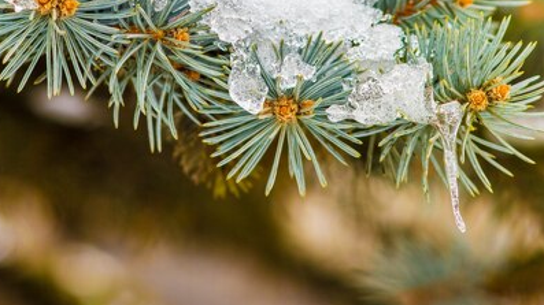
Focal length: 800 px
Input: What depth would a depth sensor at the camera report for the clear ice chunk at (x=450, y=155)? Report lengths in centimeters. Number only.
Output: 17.3
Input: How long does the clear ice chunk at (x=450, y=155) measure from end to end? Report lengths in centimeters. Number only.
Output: 2.8
